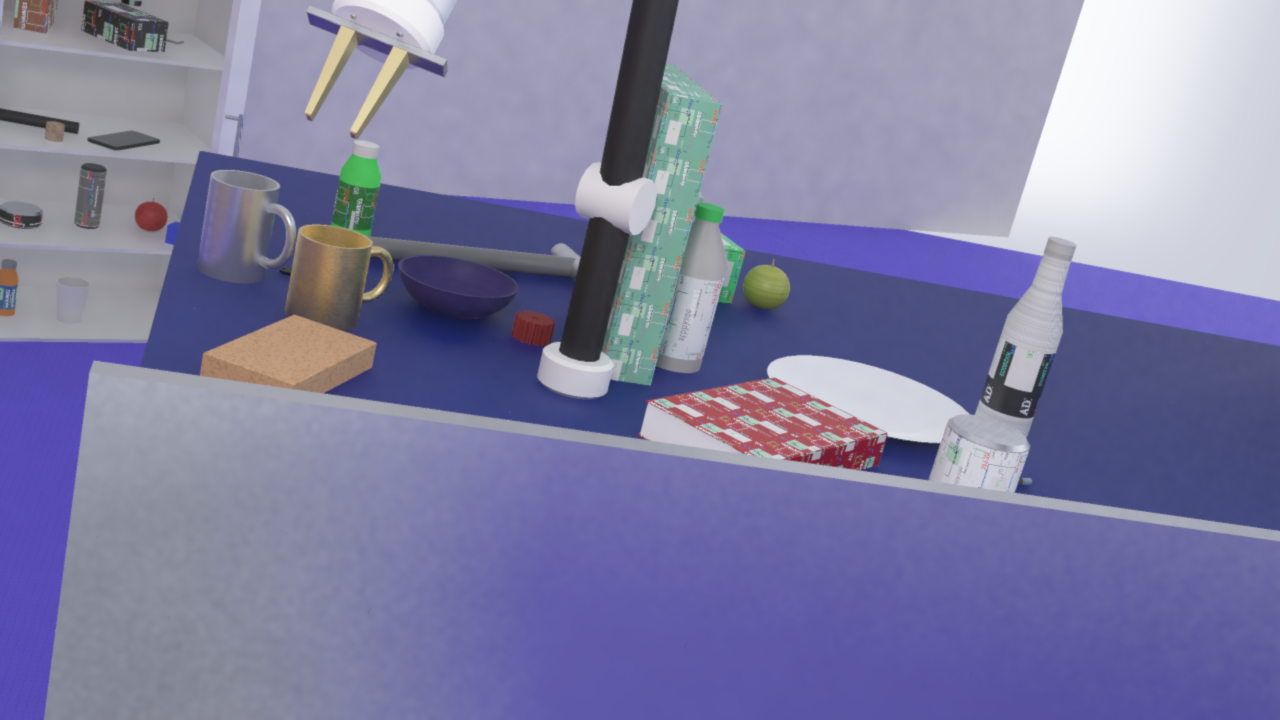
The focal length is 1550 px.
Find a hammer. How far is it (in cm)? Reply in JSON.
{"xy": [499, 260], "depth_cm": 184.2}
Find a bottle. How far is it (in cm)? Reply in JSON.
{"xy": [358, 189], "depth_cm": 180.9}
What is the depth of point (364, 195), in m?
1.814
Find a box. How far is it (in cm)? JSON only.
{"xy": [291, 356], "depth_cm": 136.6}
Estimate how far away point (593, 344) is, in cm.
150.9
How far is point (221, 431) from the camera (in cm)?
95.0
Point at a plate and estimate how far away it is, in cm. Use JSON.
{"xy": [871, 395], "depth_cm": 173.2}
